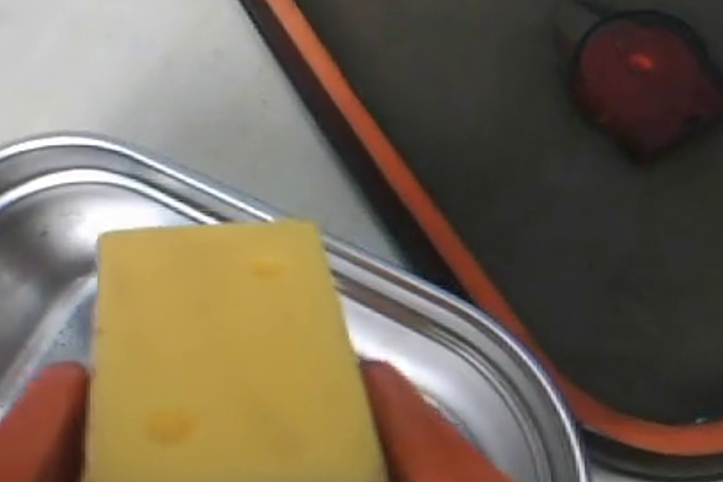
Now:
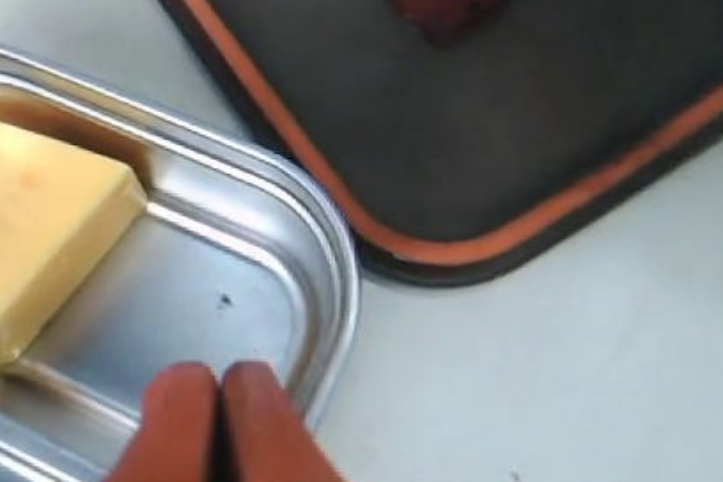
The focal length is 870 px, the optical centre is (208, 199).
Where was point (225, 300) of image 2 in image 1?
hidden
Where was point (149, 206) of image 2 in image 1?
hidden
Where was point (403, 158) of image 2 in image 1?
[599, 302]
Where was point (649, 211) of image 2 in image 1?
out of view
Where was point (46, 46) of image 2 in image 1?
[163, 140]
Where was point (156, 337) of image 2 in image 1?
out of view
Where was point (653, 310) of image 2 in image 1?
out of view
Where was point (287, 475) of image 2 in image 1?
on the gripper
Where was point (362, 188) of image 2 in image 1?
[546, 337]
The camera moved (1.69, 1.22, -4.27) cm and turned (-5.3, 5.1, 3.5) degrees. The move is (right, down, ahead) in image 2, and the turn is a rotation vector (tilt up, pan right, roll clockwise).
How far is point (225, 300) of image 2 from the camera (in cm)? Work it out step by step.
Same point in image 1: hidden, so can't triangulate
Estimated depth: about 26.0 cm
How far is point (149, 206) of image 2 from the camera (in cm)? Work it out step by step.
Same point in image 1: hidden, so can't triangulate
Estimated depth: about 27.0 cm
